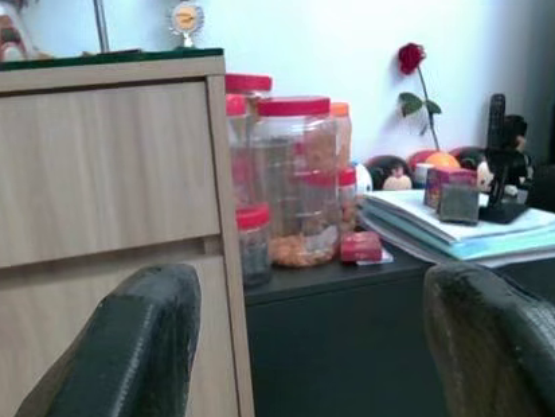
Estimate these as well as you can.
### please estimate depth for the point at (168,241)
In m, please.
0.542 m

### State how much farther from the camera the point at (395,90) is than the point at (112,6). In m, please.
0.218 m

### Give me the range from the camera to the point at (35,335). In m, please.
0.520 m

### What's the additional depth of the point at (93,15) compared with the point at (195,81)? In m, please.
0.474 m

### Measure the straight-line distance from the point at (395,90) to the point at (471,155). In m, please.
0.220 m

